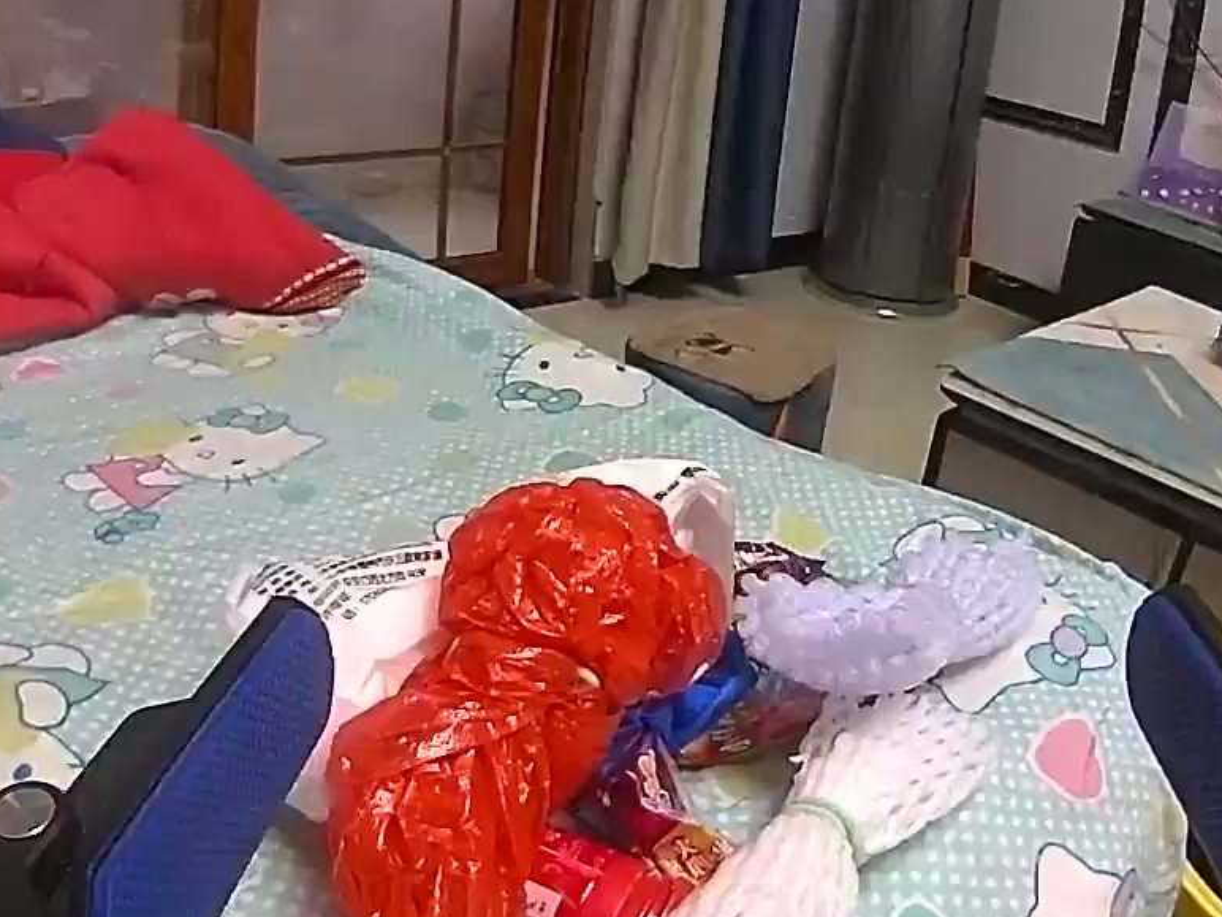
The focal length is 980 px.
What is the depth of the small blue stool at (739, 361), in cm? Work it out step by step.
Real size: about 29.8 cm
Opposite edges: (666, 323), (829, 407)
Apparent size = sqrt((829 - 666)^2 + (407 - 323)^2) = 183 px
Distance from the camera = focal length * real size / apparent size = 980 * 29.8 / 183 = 159.6 cm
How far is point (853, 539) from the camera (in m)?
0.428
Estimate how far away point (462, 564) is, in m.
0.225
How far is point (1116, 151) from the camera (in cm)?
240.1
